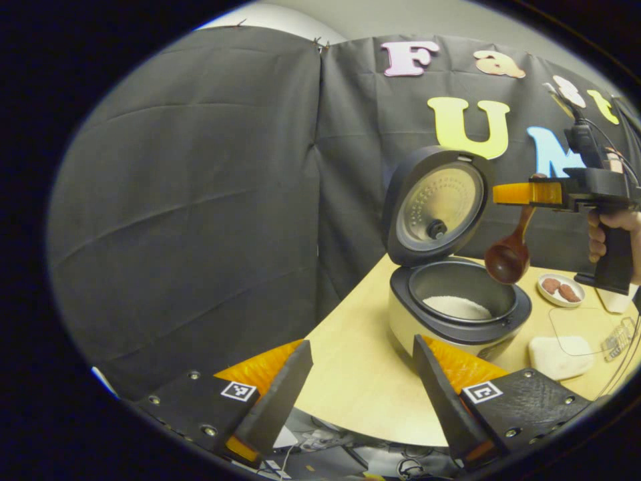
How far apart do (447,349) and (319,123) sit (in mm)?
1083

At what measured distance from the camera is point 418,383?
0.297 metres

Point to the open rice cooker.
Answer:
(457, 314)

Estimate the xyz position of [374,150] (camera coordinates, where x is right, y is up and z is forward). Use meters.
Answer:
(0.220, 0.449, 0.836)

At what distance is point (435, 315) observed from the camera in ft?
0.839

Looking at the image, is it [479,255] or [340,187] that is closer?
[479,255]

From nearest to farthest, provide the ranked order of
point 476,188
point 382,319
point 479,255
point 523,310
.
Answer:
point 523,310
point 476,188
point 382,319
point 479,255

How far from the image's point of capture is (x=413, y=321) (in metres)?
0.275

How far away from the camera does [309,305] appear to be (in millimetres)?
1038

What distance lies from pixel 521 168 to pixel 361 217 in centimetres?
77.9

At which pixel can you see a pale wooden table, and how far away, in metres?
(350, 374), 0.360 metres

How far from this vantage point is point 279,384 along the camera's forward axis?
83 mm

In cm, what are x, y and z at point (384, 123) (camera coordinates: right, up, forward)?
(25.1, 58.8, 77.3)

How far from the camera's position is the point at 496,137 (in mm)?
532

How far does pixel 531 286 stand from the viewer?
45.9 centimetres

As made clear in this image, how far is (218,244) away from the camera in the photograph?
0.705 metres

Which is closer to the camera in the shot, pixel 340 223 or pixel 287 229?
pixel 287 229

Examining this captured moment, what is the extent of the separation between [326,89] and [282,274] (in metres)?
1.023

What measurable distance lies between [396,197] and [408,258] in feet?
0.527
